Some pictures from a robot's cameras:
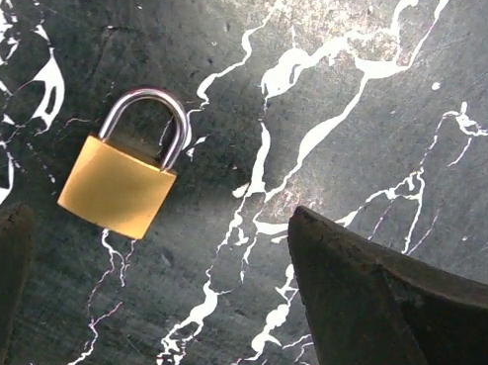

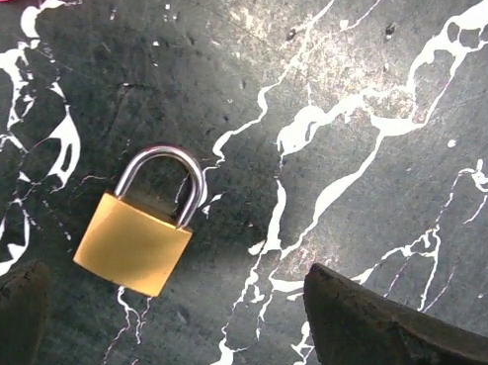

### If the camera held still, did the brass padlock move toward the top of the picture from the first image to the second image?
no

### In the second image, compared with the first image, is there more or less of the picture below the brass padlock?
less

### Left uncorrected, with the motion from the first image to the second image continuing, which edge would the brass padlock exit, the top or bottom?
bottom

